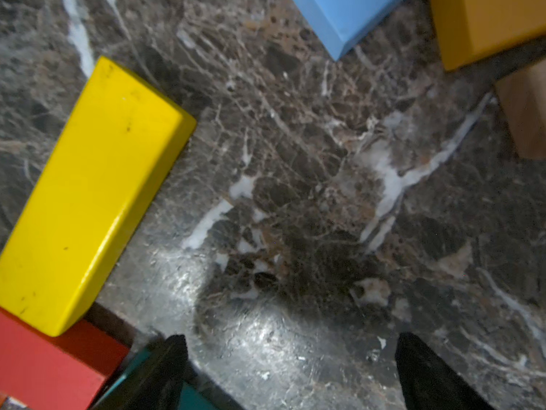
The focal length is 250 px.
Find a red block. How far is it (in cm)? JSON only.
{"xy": [51, 372], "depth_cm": 9.1}
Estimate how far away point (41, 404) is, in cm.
9.4
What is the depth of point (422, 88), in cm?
9.0
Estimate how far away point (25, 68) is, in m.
0.089
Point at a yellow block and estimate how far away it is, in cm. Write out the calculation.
Position in the image: (127, 132)
Opposite edges: (17, 316), (150, 87)
Apparent size = sqrt((150 - 17)^2 + (316 - 87)^2) = 265 px
Physical size: about 9.0 cm
Distance = focal length * physical size / apparent size = 250 * 9.0 / 265 = 8.5 cm
